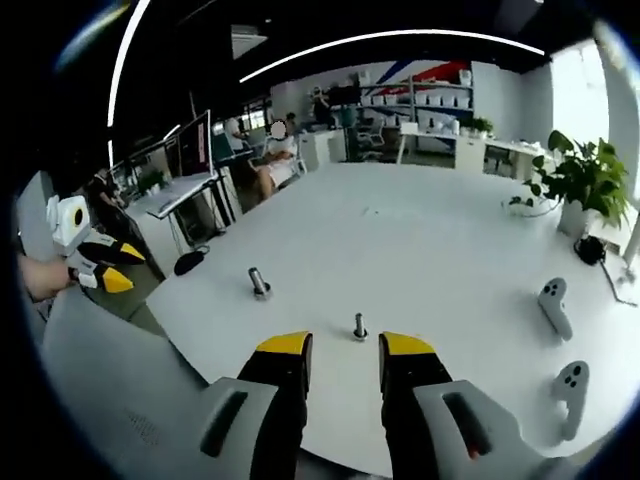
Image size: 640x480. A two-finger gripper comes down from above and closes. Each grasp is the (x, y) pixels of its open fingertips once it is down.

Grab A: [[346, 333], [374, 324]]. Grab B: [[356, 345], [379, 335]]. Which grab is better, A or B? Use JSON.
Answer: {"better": "A", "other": "misses"}

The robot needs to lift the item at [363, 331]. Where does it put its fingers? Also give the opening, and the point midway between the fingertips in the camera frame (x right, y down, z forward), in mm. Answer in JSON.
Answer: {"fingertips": [[351, 334], [369, 322]], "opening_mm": 32, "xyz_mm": [35, 124, 279]}

